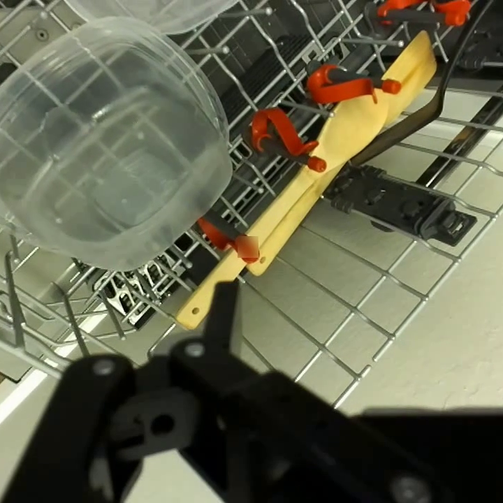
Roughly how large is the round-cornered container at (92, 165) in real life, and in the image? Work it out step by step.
Physical size: about 16.6 cm
Opposite edges: (17, 235), (191, 61)
Apparent size = sqrt((191 - 17)^2 + (235 - 61)^2) = 246 px
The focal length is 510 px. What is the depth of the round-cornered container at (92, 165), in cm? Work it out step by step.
Distance from the camera = focal length * physical size / apparent size = 510 * 16.6 / 246 = 34.4 cm
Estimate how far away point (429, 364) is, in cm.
51.0
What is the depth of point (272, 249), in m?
0.512
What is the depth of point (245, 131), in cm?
46.1
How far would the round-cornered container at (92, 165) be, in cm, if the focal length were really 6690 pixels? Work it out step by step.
Distance from the camera = focal length * physical size / apparent size = 6690 * 16.6 / 246 = 451.4 cm
